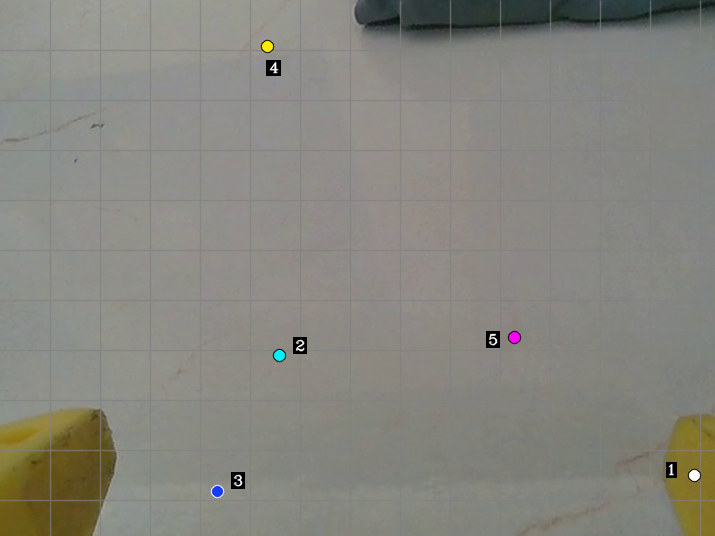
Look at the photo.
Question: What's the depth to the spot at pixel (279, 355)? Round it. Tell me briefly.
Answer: Estimated at 7 inches.

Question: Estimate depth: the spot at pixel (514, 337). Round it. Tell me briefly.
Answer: Somewhere near 6 inches.

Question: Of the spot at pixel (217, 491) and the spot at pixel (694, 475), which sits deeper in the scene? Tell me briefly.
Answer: It would be the spot at pixel (217, 491).

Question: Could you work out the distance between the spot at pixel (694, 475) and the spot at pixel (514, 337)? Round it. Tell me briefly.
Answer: I get 3 inches.

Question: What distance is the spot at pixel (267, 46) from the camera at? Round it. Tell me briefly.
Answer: It's about 11 inches away.

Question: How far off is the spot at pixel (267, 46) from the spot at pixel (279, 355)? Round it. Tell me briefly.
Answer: Straight line: 7 inches.

